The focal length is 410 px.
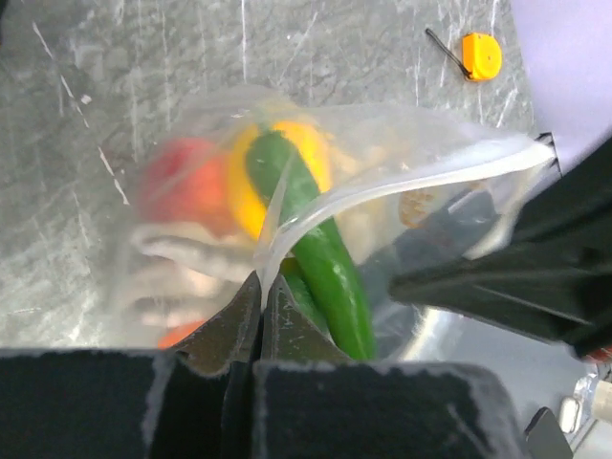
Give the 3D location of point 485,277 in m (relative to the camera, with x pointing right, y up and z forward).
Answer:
(0.073, -0.020, 0.171)

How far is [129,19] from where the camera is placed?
0.329 metres

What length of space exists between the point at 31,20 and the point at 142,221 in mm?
168

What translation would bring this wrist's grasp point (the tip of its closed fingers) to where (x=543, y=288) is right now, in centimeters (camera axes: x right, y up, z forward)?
(11.1, -0.6, 2.5)

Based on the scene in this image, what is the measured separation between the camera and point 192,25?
0.357m

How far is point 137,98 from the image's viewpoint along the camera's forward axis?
13.19 inches

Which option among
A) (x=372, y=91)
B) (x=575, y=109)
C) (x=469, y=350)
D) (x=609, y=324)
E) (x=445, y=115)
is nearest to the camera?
(x=609, y=324)

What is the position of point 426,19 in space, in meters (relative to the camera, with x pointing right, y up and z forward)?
(0.148, 0.258, 0.513)

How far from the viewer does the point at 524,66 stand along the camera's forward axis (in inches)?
24.88

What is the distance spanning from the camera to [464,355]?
0.582 metres

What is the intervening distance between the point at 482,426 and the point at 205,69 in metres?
0.384

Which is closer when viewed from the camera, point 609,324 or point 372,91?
point 609,324

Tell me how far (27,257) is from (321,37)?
0.342 m

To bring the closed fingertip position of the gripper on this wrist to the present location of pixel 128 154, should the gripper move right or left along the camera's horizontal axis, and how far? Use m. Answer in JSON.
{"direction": "left", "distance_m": 0.133}

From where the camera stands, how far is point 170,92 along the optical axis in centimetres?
35.0

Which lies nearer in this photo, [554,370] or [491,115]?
[491,115]

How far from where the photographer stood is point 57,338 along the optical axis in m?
0.311

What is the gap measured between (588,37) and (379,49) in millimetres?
313

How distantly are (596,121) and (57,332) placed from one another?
72.7cm

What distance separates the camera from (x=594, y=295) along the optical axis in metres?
0.170

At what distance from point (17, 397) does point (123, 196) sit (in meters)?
0.331

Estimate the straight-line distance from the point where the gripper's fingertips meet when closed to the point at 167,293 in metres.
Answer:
0.229

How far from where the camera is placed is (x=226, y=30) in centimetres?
37.4

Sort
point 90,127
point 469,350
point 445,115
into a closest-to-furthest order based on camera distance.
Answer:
point 90,127, point 445,115, point 469,350

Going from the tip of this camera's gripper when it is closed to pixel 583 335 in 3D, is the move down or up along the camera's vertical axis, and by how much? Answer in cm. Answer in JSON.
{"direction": "down", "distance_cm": 2.7}

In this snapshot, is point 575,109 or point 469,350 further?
point 575,109

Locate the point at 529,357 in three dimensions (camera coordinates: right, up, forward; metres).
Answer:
(0.358, -0.205, 0.674)
